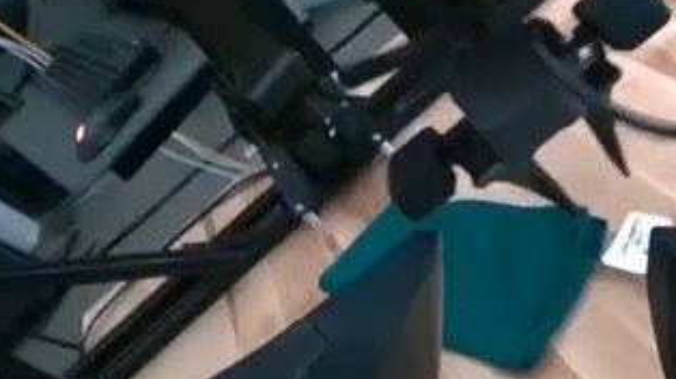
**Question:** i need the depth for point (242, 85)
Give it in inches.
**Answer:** 26 inches.

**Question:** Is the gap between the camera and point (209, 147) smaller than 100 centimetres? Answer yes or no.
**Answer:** No.

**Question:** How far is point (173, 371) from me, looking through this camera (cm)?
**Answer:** 75 centimetres.

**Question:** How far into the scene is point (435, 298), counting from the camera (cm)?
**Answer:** 10 centimetres.

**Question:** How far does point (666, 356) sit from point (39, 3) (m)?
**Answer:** 3.78 metres.

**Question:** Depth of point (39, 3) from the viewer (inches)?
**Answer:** 138 inches.

